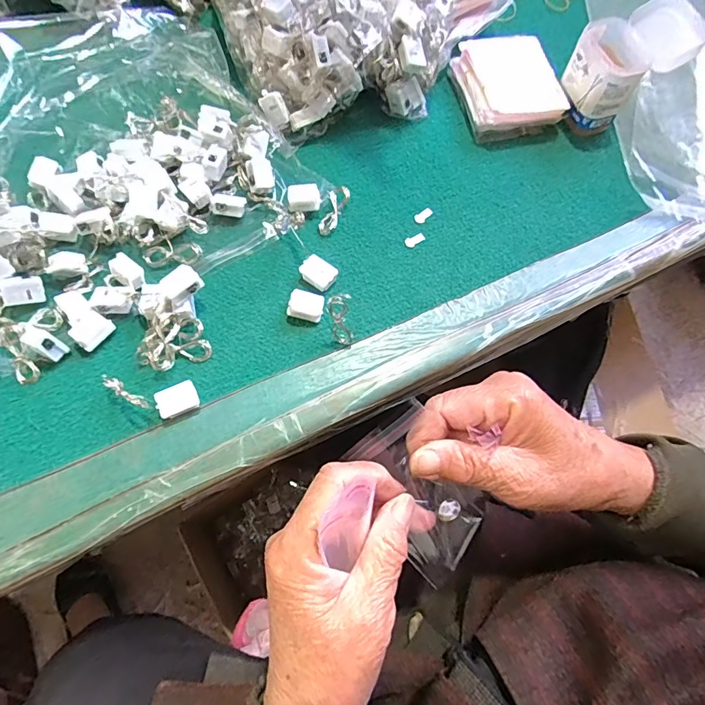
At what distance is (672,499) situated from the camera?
0.23 m

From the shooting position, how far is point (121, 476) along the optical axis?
30.4cm

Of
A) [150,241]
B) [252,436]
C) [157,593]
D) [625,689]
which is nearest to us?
[625,689]

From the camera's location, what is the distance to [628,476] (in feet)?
0.76

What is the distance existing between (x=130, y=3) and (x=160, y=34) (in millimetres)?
68

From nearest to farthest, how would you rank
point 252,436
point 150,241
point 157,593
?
point 252,436
point 150,241
point 157,593

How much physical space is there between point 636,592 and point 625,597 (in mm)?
11

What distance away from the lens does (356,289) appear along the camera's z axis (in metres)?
0.36

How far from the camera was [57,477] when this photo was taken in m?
0.30

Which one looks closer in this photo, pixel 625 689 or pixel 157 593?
pixel 625 689

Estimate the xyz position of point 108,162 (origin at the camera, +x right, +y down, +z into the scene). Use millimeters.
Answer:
(-213, -165, 379)

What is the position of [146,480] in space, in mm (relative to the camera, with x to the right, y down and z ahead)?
(-144, 89, 303)

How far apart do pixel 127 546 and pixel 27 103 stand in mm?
689

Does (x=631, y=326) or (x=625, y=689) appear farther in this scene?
(x=631, y=326)

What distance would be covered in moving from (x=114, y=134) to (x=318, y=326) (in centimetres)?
26.9

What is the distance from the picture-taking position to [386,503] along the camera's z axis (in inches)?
8.96

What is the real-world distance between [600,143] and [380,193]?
228 mm

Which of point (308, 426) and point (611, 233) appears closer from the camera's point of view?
point (308, 426)

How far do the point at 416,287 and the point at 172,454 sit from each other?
229 millimetres

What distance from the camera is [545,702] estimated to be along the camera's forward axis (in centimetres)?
20.1

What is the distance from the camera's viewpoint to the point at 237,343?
0.34 m

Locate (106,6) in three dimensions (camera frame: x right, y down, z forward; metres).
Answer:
(-0.258, -0.363, 0.457)

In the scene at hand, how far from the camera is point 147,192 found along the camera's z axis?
1.201ft
